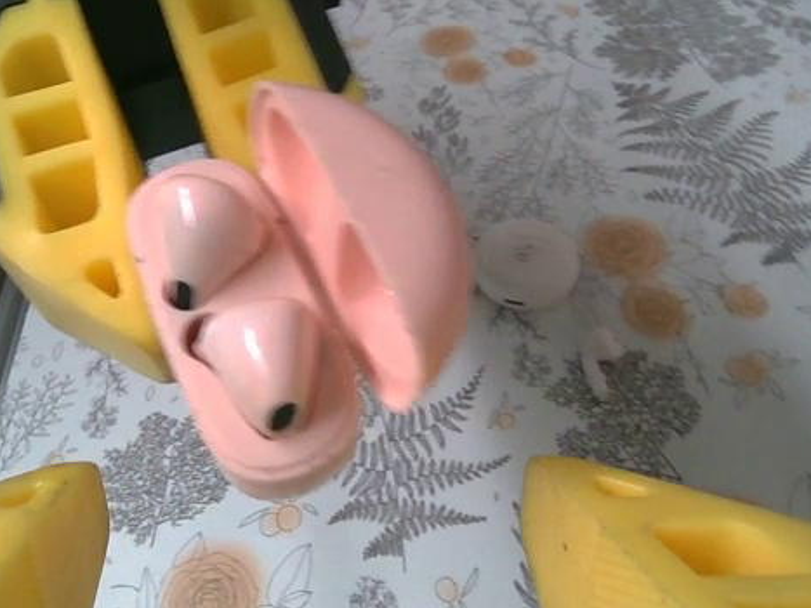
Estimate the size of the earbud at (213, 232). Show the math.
True span ~ 1.4 cm
Edges: (210, 178), (217, 289)
Span in the image = sqrt((217 - 210)**2 + (289 - 178)**2) = 111 px
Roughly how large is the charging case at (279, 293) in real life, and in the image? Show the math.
True span ~ 4.2 cm
Edges: (178, 380), (433, 163)
Span in the image = sqrt((433 - 178)**2 + (380 - 163)**2) = 335 px
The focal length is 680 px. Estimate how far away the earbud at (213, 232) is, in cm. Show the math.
Distance from the camera = focal length * true span / span in the image = 680 * 1.4 / 111 = 8.6 cm
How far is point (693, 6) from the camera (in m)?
0.469
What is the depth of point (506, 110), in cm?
42.8
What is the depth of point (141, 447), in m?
0.310
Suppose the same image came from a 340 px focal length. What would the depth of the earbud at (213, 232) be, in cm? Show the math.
Distance from the camera = focal length * true span / span in the image = 340 * 1.4 / 111 = 4.3 cm
